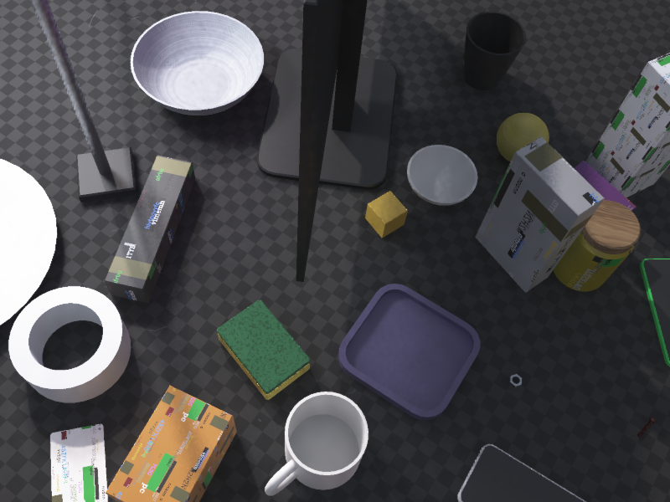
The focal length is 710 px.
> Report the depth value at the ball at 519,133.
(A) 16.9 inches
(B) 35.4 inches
(B)
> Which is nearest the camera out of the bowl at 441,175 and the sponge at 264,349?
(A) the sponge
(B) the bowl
(A)
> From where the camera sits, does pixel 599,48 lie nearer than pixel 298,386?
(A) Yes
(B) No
(B)
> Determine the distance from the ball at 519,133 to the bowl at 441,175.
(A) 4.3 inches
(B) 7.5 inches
(A)
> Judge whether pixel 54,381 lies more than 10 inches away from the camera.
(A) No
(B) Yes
(B)
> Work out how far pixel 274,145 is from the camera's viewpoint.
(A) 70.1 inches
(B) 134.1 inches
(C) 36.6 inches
(C)
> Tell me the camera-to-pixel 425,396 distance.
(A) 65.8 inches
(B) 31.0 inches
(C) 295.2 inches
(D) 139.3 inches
(B)
